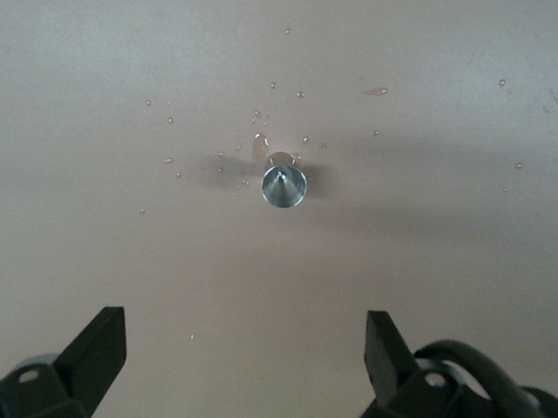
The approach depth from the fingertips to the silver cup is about 11 in.
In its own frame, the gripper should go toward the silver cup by 1 in right and 1 in up.
